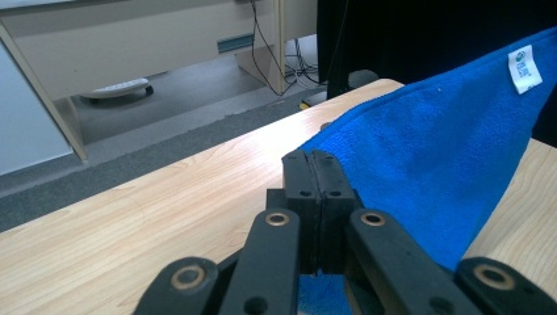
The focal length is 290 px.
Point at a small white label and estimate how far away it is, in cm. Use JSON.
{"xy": [524, 74], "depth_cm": 22.2}
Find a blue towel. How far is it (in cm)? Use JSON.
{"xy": [413, 146], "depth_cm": 19.7}
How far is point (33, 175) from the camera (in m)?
1.261
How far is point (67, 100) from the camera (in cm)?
155.5
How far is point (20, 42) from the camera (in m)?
1.040
